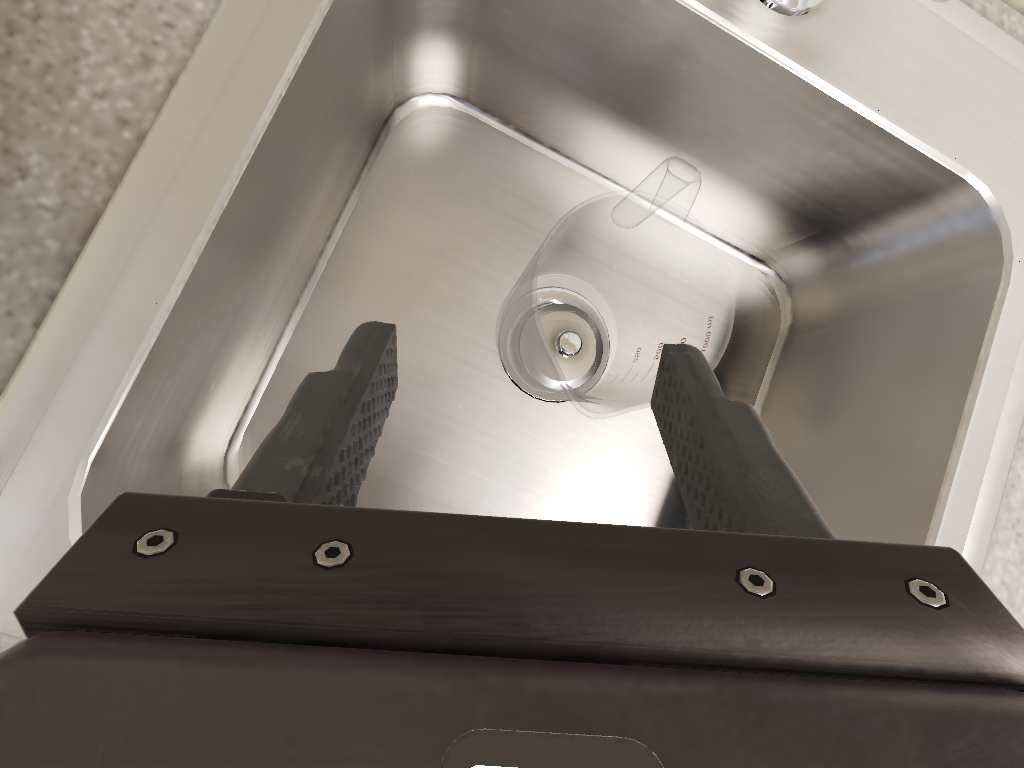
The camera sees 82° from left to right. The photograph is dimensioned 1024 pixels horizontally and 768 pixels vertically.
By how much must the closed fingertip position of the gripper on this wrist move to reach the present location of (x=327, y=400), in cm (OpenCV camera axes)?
(-4.2, 0.9, -4.3)

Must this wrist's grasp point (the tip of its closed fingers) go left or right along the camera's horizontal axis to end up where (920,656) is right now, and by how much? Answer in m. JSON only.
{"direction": "right", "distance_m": 0.039}

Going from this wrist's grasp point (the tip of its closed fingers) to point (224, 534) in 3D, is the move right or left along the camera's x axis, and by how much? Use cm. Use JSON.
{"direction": "left", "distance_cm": 3.9}

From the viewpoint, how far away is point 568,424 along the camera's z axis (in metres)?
0.462

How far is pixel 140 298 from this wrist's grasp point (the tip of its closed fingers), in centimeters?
17.8

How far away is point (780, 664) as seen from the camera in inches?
2.44

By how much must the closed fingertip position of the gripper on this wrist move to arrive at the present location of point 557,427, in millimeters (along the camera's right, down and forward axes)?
(31, 39, 296)

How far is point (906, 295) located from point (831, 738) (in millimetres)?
442

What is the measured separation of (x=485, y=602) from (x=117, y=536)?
0.044m

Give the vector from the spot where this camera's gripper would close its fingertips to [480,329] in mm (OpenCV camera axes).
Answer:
(-28, -36, 288)

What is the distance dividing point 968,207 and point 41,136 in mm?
487

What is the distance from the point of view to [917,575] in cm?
7.4

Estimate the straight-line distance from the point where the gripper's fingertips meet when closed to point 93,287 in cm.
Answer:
19.1

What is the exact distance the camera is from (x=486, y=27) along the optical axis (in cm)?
38.1

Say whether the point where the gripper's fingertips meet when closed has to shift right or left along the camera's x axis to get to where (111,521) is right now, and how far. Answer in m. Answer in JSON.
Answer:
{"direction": "left", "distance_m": 0.053}

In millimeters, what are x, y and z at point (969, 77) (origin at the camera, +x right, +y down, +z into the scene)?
(272, -183, 353)

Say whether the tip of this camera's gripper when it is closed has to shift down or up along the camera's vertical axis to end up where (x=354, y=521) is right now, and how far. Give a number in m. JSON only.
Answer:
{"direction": "down", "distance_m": 0.023}

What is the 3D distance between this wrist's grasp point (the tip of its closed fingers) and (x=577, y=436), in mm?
307

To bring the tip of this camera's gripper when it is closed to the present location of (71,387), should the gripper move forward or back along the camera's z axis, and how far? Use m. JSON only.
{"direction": "forward", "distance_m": 0.072}

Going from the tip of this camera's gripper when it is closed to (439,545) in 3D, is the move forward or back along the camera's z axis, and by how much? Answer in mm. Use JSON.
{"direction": "back", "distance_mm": 91}
